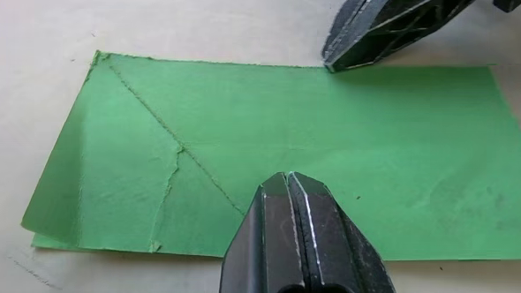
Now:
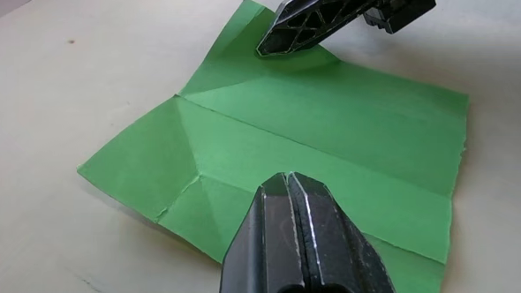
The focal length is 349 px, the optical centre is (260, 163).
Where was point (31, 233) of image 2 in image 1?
out of view
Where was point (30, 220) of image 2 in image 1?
out of view
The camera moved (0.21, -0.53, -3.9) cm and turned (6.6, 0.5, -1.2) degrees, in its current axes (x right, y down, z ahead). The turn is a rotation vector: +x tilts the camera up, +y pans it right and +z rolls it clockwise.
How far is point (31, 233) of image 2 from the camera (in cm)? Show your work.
Same point in image 1: out of view, so can't triangulate
Depth ≈ 12.9 cm
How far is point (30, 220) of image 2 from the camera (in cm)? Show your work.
Same point in image 1: out of view, so can't triangulate
Depth ≈ 13.2 cm
